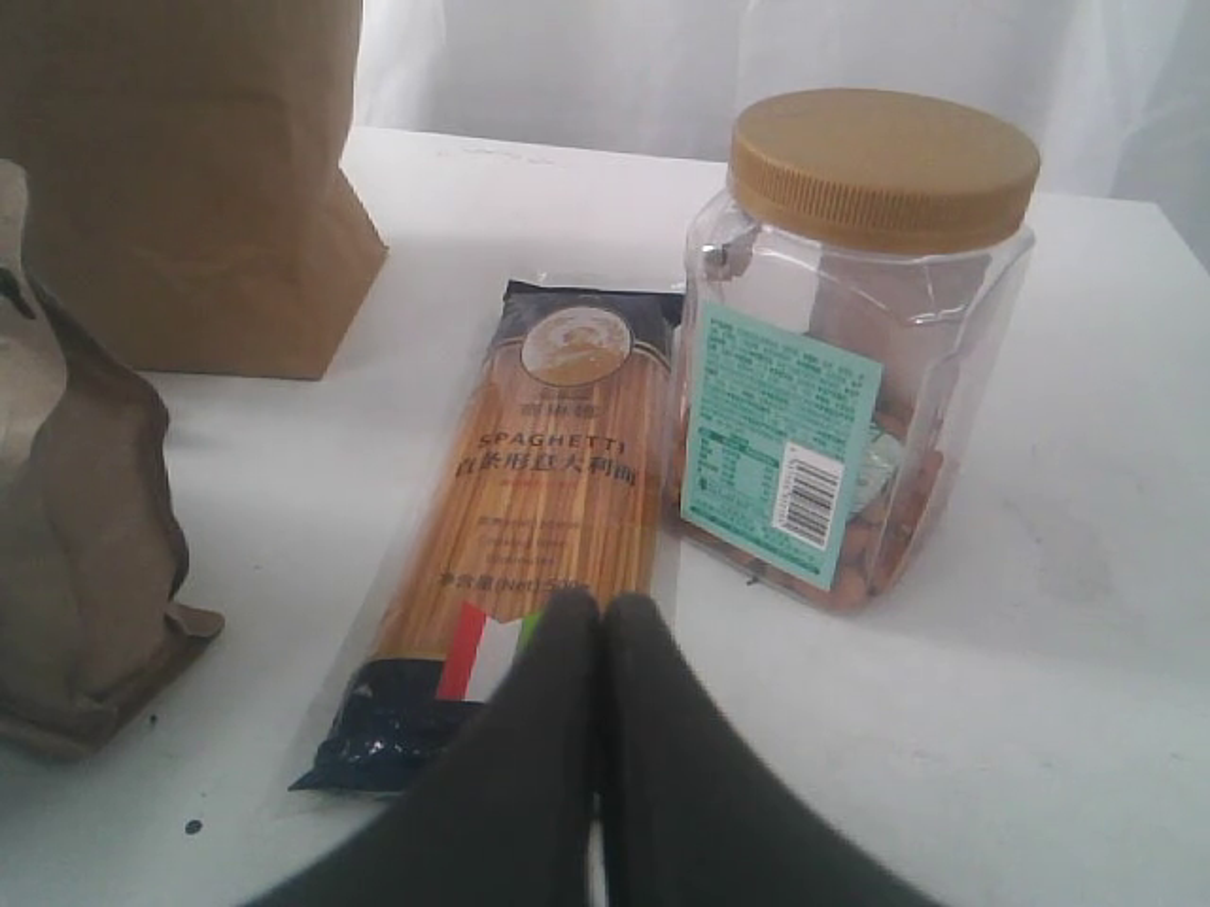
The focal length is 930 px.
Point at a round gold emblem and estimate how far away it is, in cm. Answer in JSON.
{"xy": [575, 346], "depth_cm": 43.4}
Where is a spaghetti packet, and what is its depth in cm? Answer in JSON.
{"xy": [520, 548], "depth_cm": 33.0}
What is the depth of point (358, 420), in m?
0.436
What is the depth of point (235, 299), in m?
0.422
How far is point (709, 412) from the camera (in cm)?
33.3
